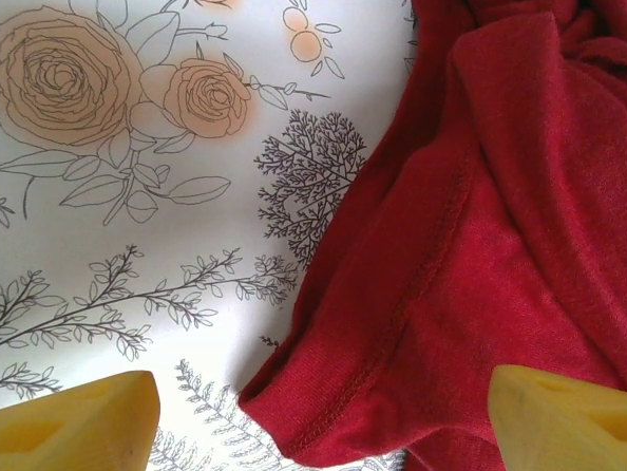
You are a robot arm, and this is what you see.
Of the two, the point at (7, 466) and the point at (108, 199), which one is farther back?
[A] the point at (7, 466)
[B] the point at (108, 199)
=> [B] the point at (108, 199)
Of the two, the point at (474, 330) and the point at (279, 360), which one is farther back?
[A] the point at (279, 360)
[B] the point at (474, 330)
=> [A] the point at (279, 360)
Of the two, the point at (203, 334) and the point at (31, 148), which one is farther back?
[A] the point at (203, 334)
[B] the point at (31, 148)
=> [A] the point at (203, 334)
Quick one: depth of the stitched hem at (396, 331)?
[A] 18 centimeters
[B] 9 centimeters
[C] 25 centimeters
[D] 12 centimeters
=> [D] 12 centimeters
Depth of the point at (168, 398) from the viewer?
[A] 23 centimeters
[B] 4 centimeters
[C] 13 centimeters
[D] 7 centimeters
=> [C] 13 centimeters
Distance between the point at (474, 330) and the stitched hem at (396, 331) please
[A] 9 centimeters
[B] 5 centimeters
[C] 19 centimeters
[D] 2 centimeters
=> [D] 2 centimeters
